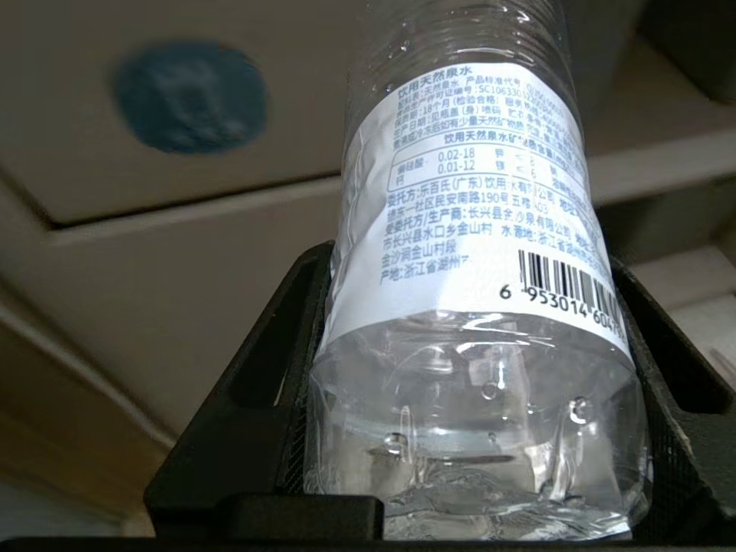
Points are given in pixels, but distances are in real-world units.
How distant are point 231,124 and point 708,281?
101.8cm

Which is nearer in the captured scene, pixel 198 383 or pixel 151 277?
pixel 151 277

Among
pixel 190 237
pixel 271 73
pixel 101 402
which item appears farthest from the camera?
pixel 101 402

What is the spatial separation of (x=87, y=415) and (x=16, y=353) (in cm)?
14.8

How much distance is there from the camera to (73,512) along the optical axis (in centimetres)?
63.4

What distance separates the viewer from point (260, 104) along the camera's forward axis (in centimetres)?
37.0

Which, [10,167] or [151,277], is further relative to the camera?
[151,277]

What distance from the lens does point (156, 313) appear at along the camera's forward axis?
531 mm

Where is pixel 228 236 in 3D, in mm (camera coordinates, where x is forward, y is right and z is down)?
(462, -124, -36)

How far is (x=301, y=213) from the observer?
0.459m

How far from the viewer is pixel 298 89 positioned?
36.5 centimetres

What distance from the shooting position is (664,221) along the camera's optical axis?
2.881 ft

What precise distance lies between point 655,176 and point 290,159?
18.24 inches

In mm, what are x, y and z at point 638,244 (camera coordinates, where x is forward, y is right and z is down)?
(936, 537, -62)

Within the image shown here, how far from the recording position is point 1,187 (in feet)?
1.209

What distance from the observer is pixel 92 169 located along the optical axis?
0.385 m

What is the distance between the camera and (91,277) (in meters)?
0.463

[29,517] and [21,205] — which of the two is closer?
[21,205]

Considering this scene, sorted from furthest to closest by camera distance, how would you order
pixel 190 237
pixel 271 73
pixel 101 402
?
pixel 101 402, pixel 190 237, pixel 271 73

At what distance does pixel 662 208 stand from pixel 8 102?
0.906 metres

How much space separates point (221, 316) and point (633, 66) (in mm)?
698

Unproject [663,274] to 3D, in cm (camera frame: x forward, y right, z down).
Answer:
(99.2, 62.7, -0.5)

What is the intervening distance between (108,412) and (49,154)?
1.135ft
